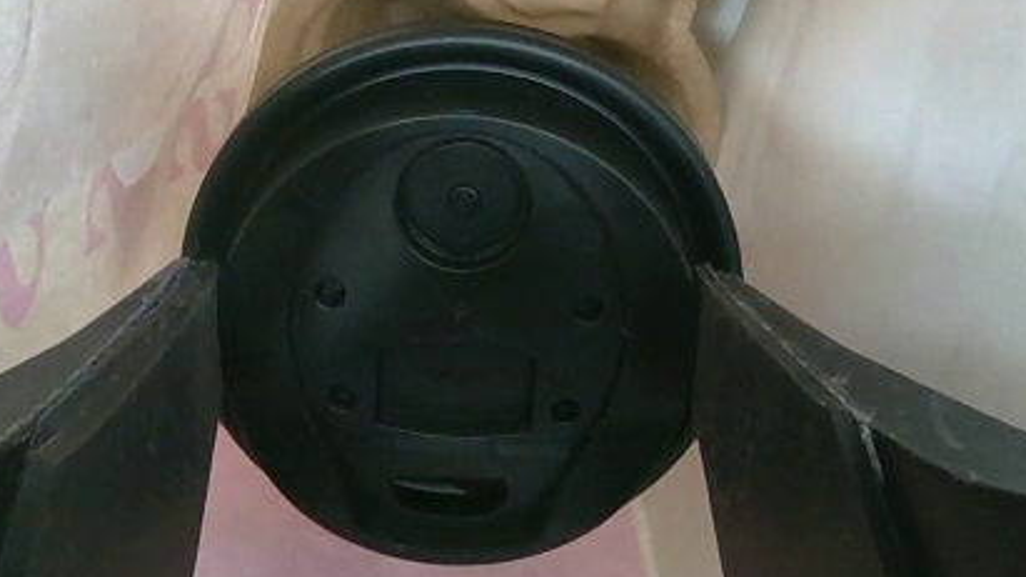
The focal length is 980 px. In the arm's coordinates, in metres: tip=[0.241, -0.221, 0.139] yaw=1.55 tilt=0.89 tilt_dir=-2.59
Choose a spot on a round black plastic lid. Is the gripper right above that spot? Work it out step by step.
Round black plastic lid: pixel (460, 223)
Going straight down, the gripper lands at: (459, 292)
Error right in the image: about 0.004 m
Error up in the image: about 0.012 m
Image right, in the arm's axes = (cos(yaw), sin(yaw)) = (cos(1.55), sin(1.55)) = (0.021, 1.000)
Image up, in the arm's axes = (-sin(yaw), cos(yaw)) = (-1.000, 0.021)
Move = error right * image right + error up * image up = 0.004 * (0.021, 1.000) + 0.012 * (-1.000, 0.021) = (-0.012, 0.004) m
New position = tip + move = (0.241, -0.221) + (-0.012, 0.004) = (0.229, -0.217) m
Distance to move = sqrt((-0.012)^2 + 0.004^2) = 0.013 m
Lined up (within 0.02 m)? 0.013 < 0.02, so yes
